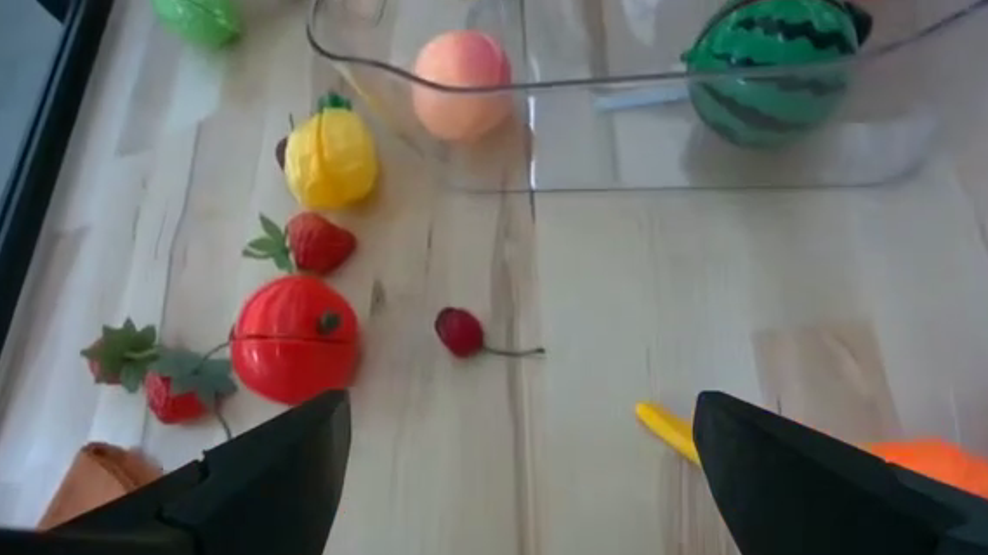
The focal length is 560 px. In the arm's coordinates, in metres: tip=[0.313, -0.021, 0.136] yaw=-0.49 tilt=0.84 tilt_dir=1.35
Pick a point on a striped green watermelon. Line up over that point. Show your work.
Striped green watermelon: pixel (777, 66)
Where the gripper would land: (596, 504)
Gap right in the picture ≈ 0.088 m
Gap up in the picture ≈ 0.145 m
Picture right, in the arm's axes = (cos(yaw), sin(yaw)) = (cos(-0.49), sin(-0.49)) = (0.882, -0.471)
Picture up, in the arm's axes = (-sin(yaw), cos(yaw)) = (0.471, 0.882)
Move = gap right × picture right + gap up × picture up = 0.088 × (0.882, -0.471) + 0.145 × (0.471, 0.882) = (0.146, 0.086) m
New position = tip + move = (0.313, -0.021) + (0.146, 0.086) = (0.459, 0.065) m
Length of the move = √(0.146² + 0.086²) = 0.169 m
Lined up before the move (within 0.02 m)? 0.169 ≥ 0.02, so no
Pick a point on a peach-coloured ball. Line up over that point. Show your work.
Peach-coloured ball: pixel (464, 77)
Where the gripper would land: (596, 504)
Gap right in the picture ≈ -0.039 m
Gap up in the picture ≈ 0.189 m
Picture right, in the arm's axes = (cos(yaw), sin(yaw)) = (cos(-0.49), sin(-0.49)) = (0.882, -0.471)
Picture up, in the arm's axes = (-sin(yaw), cos(yaw)) = (0.471, 0.882)
Move = gap right × picture right + gap up × picture up = -0.039 × (0.882, -0.471) + 0.189 × (0.471, 0.882) = (0.055, 0.185) m
New position = tip + move = (0.313, -0.021) + (0.055, 0.185) = (0.368, 0.164) m
Length of the move = √(0.055² + 0.185²) = 0.193 m
Lined up before the move (within 0.02 m)? 0.193 ≥ 0.02, so no
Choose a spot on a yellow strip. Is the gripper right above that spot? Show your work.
Yellow strip: pixel (664, 429)
Where the gripper would land: (596, 504)
Gap right in the picture ≈ 0.029 m
Gap up in the picture ≈ 0.026 m
Picture right, in the arm's axes = (cos(yaw), sin(yaw)) = (cos(-0.49), sin(-0.49)) = (0.882, -0.471)
Picture up, in the arm's axes = (-sin(yaw), cos(yaw)) = (0.471, 0.882)
Move = gap right × picture right + gap up × picture up = 0.029 × (0.882, -0.471) + 0.026 × (0.471, 0.882) = (0.038, 0.009) m
New position = tip + move = (0.313, -0.021) + (0.038, 0.009) = (0.351, -0.012) m
Length of the move = √(0.038² + 0.009²) = 0.039 m
Lined up (within 0.02 m)? 0.039 ≥ 0.02, so no
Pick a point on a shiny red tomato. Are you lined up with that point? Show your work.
Shiny red tomato: pixel (297, 337)
Where the gripper would land: (596, 504)
Gap right in the picture ≈ -0.117 m
Gap up in the picture ≈ 0.068 m
Picture right, in the arm's axes = (cos(yaw), sin(yaw)) = (cos(-0.49), sin(-0.49)) = (0.882, -0.471)
Picture up, in the arm's axes = (-sin(yaw), cos(yaw)) = (0.471, 0.882)
Move = gap right × picture right + gap up × picture up = -0.117 × (0.882, -0.471) + 0.068 × (0.471, 0.882) = (-0.071, 0.115) m
New position = tip + move = (0.313, -0.021) + (-0.071, 0.115) = (0.242, 0.094) m
Length of the move = √((-0.071)² + 0.115²) = 0.135 m
Lined up (within 0.02 m)? 0.135 ≥ 0.02, so no
